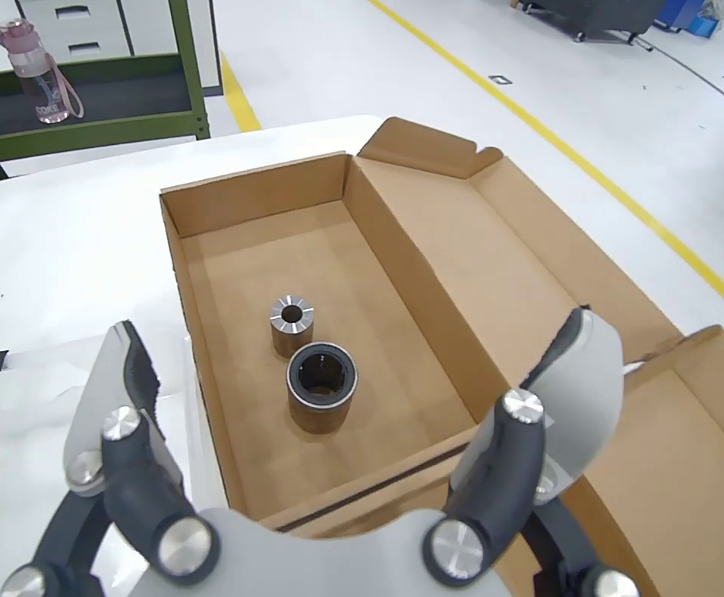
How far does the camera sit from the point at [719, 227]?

About 1.479 m.

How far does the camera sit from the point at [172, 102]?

About 0.853 m.

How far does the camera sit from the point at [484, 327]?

About 0.301 m.

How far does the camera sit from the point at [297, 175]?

About 0.398 m.

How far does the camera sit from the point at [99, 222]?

About 0.402 m.

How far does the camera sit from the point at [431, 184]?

About 0.447 m.

